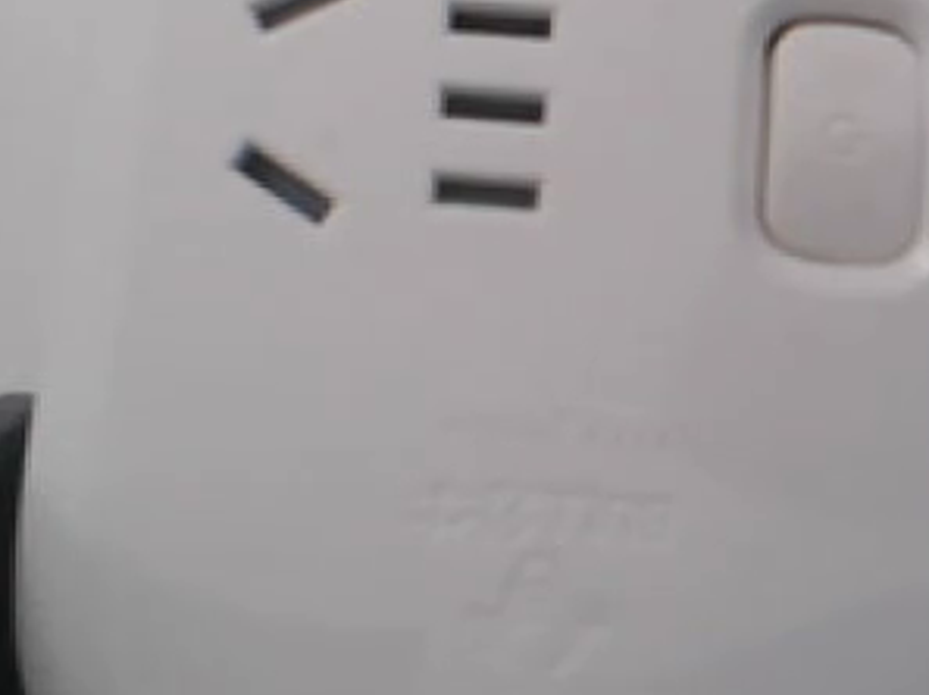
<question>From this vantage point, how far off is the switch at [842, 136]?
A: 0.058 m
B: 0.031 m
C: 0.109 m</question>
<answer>C</answer>
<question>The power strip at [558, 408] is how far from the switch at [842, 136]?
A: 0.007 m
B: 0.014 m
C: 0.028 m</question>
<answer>C</answer>
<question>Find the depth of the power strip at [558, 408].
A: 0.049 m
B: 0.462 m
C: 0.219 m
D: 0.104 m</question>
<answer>D</answer>
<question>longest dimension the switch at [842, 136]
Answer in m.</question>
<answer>0.018 m</answer>
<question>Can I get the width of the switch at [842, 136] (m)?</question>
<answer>0.012 m</answer>
